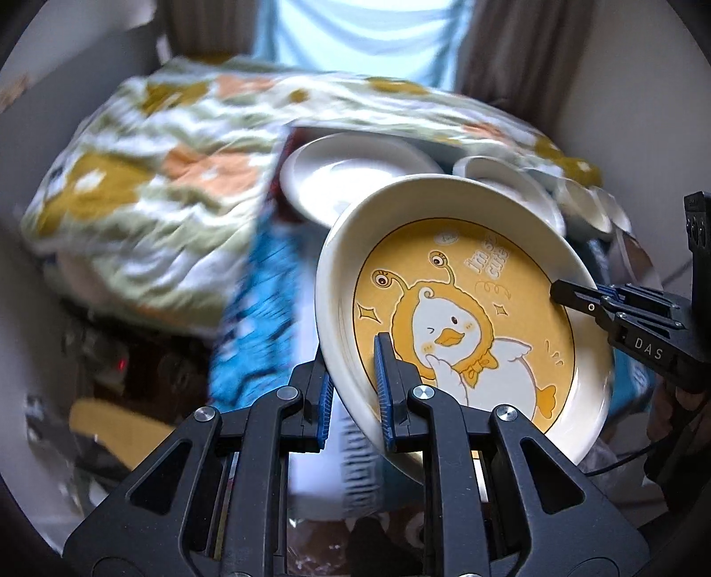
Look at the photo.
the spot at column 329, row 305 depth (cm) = 10.8
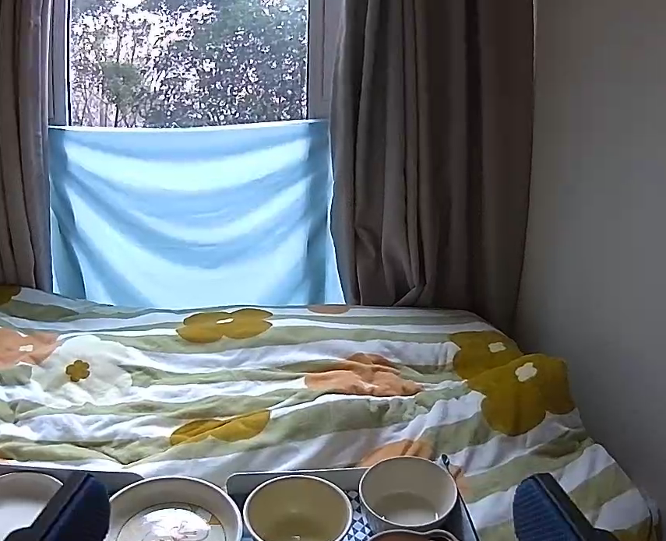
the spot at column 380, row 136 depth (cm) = 148.2
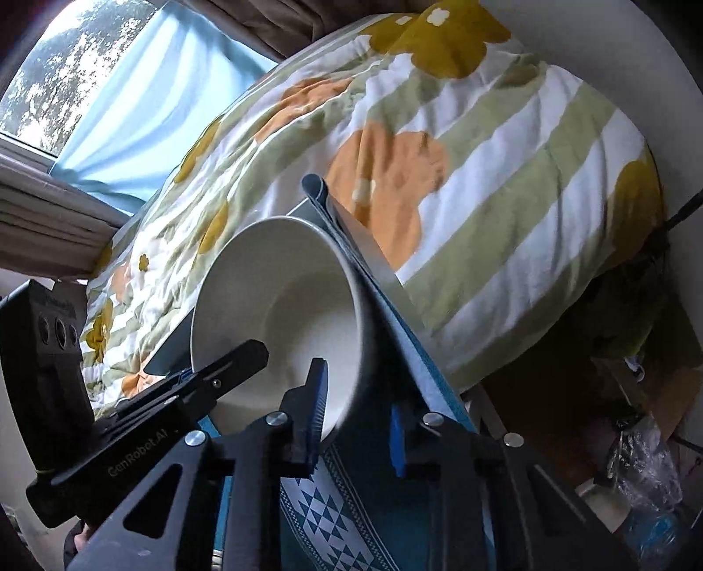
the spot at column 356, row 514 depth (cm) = 12.5
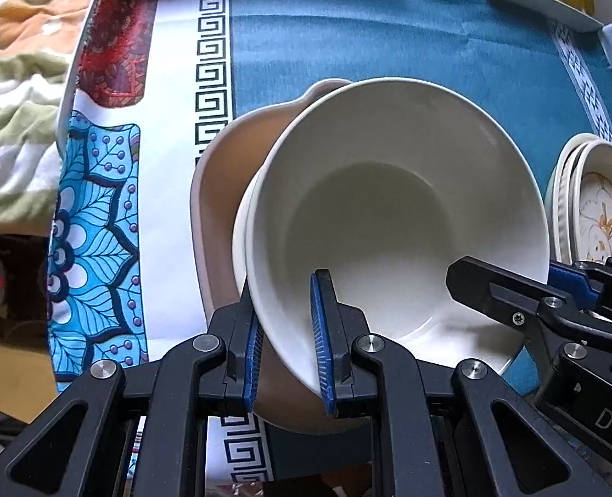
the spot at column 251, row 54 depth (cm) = 22.4
